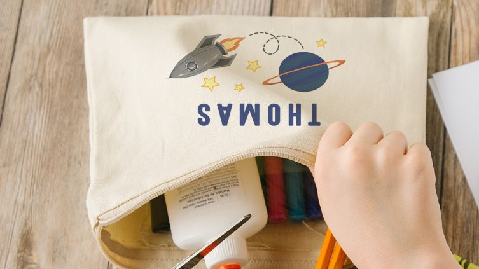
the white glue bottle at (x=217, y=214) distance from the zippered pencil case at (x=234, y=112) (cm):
6.8
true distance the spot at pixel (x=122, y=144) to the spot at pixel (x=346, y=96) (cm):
15.2
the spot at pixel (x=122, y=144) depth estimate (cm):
57.4
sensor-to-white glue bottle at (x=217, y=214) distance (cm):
56.6
